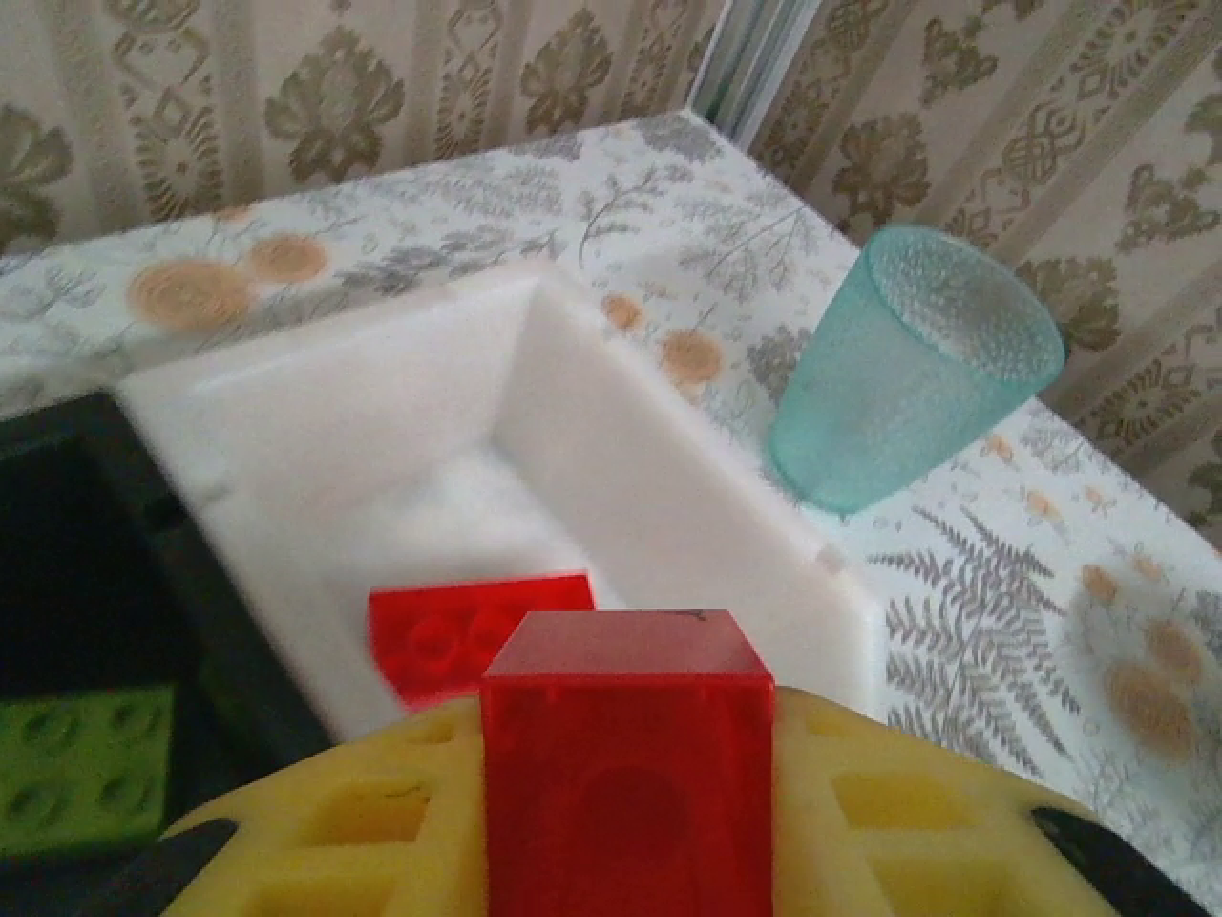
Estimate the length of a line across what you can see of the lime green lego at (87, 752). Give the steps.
Actual size ≈ 3.3 cm
Opposite edges: (87, 694), (87, 851)
Size in the image = 851 - 694 = 157 px
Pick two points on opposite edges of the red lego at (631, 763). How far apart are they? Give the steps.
Actual size ≈ 2.8 cm
Opposite edges: (485, 763), (772, 763)
Size in the image = 772 - 485 = 287 px
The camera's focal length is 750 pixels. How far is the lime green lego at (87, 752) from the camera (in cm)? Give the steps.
Depth = focal length * actual size / size in the image = 750 * 3.3 / 157 = 15.8 cm
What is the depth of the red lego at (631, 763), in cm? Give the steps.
Depth = focal length * actual size / size in the image = 750 * 2.8 / 287 = 7.3 cm
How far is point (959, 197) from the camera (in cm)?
45.1
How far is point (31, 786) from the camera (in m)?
0.157
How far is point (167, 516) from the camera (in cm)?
14.4
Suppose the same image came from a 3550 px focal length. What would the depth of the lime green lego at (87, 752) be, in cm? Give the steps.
Depth = focal length * actual size / size in the image = 3550 * 3.3 / 157 = 74.6 cm
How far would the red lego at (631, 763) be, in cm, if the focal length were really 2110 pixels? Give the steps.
Depth = focal length * actual size / size in the image = 2110 * 2.8 / 287 = 20.6 cm
